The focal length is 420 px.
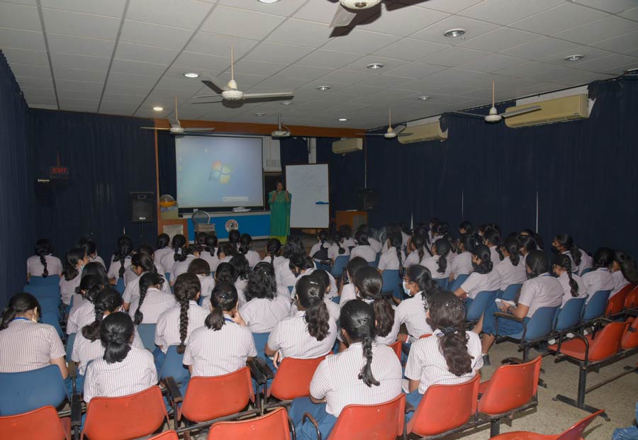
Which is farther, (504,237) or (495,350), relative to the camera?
(504,237)

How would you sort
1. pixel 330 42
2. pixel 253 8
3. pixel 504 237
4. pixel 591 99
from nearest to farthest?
pixel 253 8, pixel 330 42, pixel 591 99, pixel 504 237

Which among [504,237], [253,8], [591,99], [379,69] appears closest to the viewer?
[253,8]

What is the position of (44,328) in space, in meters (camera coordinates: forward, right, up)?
(2.78, -1.80, -0.71)

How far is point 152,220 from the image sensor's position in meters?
9.19

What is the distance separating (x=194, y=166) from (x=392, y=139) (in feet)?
17.7

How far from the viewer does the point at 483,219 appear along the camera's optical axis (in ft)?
28.0

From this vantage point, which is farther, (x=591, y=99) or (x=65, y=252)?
(x=65, y=252)

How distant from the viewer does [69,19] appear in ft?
11.9

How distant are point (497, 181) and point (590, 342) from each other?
500cm

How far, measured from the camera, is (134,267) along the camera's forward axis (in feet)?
15.7

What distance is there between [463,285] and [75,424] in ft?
11.8

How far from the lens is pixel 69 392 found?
3045 mm

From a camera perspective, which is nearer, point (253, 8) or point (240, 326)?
point (240, 326)

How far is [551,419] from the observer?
3381 mm

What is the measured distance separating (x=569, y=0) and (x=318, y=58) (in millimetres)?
2496

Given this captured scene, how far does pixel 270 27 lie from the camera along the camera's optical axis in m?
3.90

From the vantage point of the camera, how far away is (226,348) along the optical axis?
273cm

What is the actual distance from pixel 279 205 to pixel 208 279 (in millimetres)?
6988

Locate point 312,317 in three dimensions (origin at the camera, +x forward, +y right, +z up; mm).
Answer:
(2828, -45, -647)

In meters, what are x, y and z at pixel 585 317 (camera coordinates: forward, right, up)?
(4.13, 2.60, -0.95)

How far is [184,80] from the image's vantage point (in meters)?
5.76

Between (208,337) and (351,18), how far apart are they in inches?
89.8
